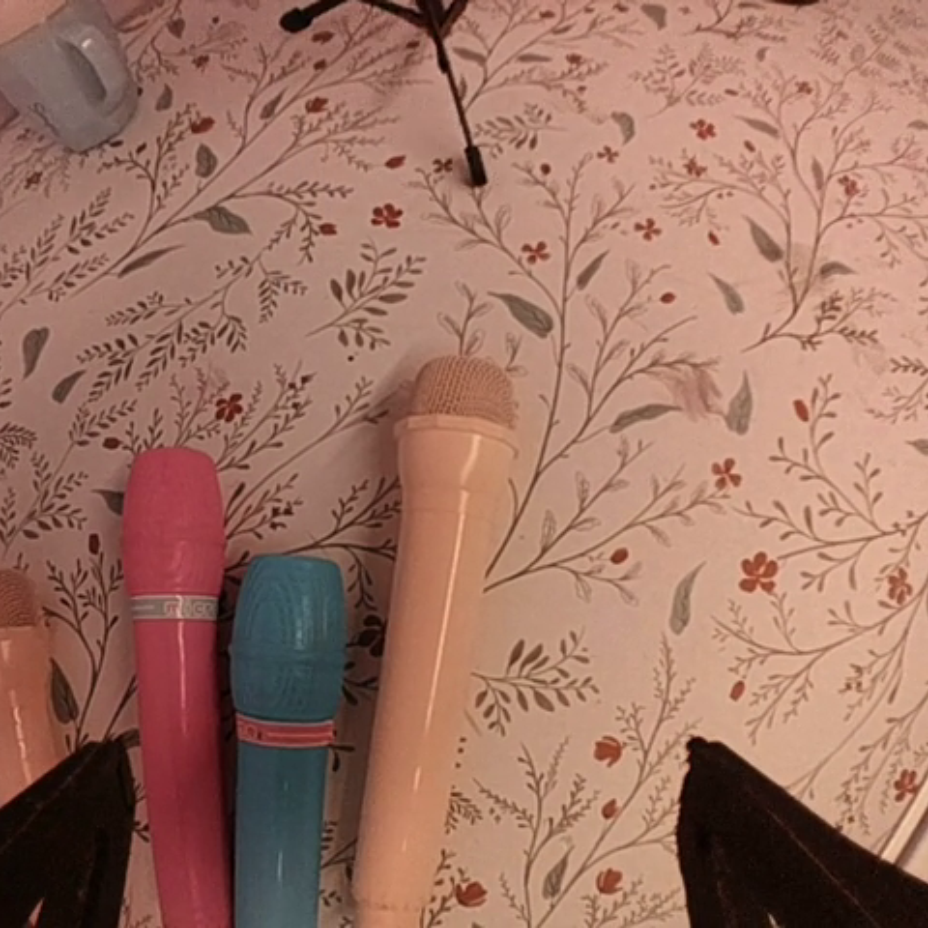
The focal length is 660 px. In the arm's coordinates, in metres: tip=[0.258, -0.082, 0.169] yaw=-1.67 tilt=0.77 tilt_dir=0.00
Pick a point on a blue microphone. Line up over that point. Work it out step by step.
Blue microphone: pixel (287, 652)
Spot straight below the gripper: (440, 718)
Offset right in the picture: about -0.053 m
Offset up in the picture: about 0.024 m
Picture right, in the arm's axes = (cos(yaw), sin(yaw)) = (cos(-1.67), sin(-1.67)) = (-0.099, -0.995)
Picture up, in the arm's axes = (-sin(yaw), cos(yaw)) = (0.995, -0.099)
Move = offset right * picture right + offset up * picture up = -0.053 * (-0.099, -0.995) + 0.024 * (0.995, -0.099) = (0.029, 0.050) m
Target = tip + move = (0.258, -0.082) + (0.029, 0.050) = (0.287, -0.032) m
Distance to move = sqrt(0.029^2 + 0.050^2) = 0.058 m
Already lined up (within 0.02 m)? 0.058 >= 0.02, so no
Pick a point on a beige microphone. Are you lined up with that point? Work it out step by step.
Beige microphone: pixel (0, 633)
Spot straight below the gripper: (440, 718)
Offset right in the picture: about -0.182 m
Offset up in the picture: about 0.023 m
Picture right, in the arm's axes = (cos(yaw), sin(yaw)) = (cos(-1.67), sin(-1.67)) = (-0.099, -0.995)
Picture up, in the arm's axes = (-sin(yaw), cos(yaw)) = (0.995, -0.099)
Move = offset right * picture right + offset up * picture up = -0.182 * (-0.099, -0.995) + 0.023 * (0.995, -0.099) = (0.041, 0.179) m
Target = tip + move = (0.258, -0.082) + (0.041, 0.179) = (0.299, 0.097) m
Distance to move = sqrt(0.041^2 + 0.179^2) = 0.184 m
Lined up (within 0.02 m)? 0.184 >= 0.02, so no
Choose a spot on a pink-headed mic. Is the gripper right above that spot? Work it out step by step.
Pink-headed mic: pixel (171, 507)
Spot straight below the gripper: (440, 718)
Offset right in the picture: about -0.102 m
Offset up in the picture: about 0.077 m
Picture right, in the arm's axes = (cos(yaw), sin(yaw)) = (cos(-1.67), sin(-1.67)) = (-0.099, -0.995)
Picture up, in the arm's axes = (-sin(yaw), cos(yaw)) = (0.995, -0.099)
Move = offset right * picture right + offset up * picture up = -0.102 * (-0.099, -0.995) + 0.077 * (0.995, -0.099) = (0.087, 0.094) m
Target = tip + move = (0.258, -0.082) + (0.087, 0.094) = (0.345, 0.012) m
Distance to move = sqrt(0.087^2 + 0.094^2) = 0.128 m
Lined up (within 0.02 m)? 0.128 >= 0.02, so no
